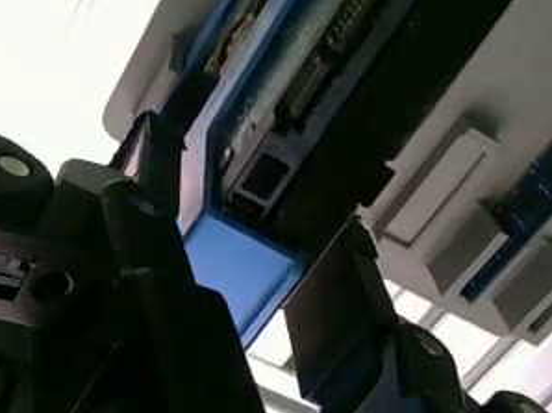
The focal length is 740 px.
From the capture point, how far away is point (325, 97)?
126 mm

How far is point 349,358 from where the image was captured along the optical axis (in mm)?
124

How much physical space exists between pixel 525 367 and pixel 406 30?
0.28 meters

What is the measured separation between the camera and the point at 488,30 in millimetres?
119

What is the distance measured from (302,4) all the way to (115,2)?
0.15 meters

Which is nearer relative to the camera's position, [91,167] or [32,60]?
[91,167]

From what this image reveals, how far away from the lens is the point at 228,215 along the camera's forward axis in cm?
13.0

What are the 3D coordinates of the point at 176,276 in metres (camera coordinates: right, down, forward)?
(-0.013, 0.010, 0.099)

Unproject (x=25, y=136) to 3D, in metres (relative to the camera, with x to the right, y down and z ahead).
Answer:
(-0.100, -0.028, 0.287)

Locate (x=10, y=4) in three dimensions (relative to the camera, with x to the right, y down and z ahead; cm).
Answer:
(-9.7, -7.4, 26.4)

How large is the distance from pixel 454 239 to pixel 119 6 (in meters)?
0.16

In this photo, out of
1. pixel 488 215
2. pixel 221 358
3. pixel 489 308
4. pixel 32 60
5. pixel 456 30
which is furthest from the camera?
pixel 489 308

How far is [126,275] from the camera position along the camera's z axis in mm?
93

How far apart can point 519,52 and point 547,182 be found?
0.163ft

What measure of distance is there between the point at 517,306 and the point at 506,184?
2.05 inches

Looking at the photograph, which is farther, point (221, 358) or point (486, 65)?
point (486, 65)

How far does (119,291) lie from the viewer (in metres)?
0.09

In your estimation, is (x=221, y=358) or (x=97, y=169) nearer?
(x=221, y=358)

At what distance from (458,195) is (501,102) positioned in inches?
1.48

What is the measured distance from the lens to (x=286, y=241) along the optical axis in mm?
133

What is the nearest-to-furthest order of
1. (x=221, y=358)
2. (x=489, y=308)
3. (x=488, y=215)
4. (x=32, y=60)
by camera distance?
(x=221, y=358) → (x=32, y=60) → (x=488, y=215) → (x=489, y=308)

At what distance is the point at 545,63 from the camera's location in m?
0.28

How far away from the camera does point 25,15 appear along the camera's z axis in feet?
0.87
